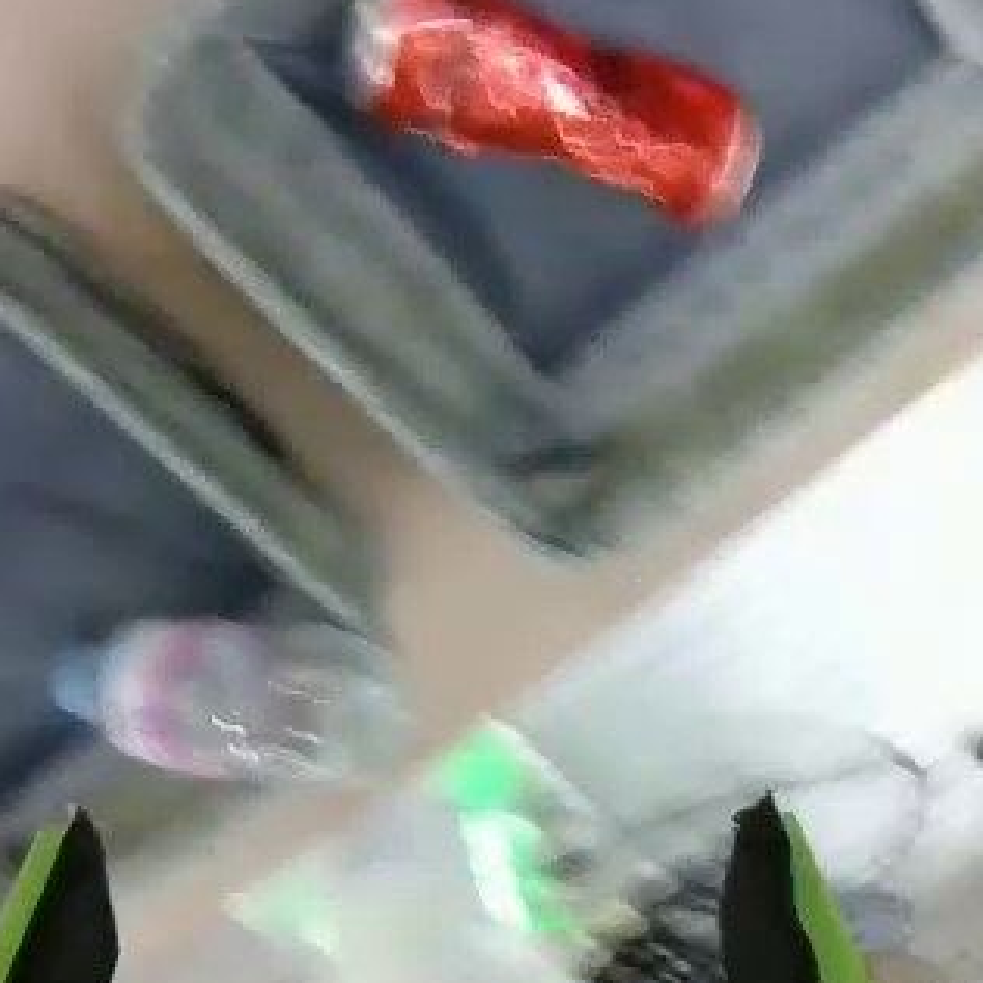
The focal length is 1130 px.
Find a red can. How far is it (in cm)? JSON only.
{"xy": [455, 63], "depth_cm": 31.3}
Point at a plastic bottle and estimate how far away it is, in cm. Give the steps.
Pixel: (228, 701)
Edge pixels: (226, 777), (231, 624)
Apparent size = √((231 − 226)² + (777 − 624)²) = 153 px
True size ≈ 5.3 cm
Depth = focal length × true size ÷ apparent size = 1130 × 5.3 ÷ 153 = 39.1 cm
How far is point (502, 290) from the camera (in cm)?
39.7
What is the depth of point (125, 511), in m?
0.44
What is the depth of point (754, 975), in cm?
11.8
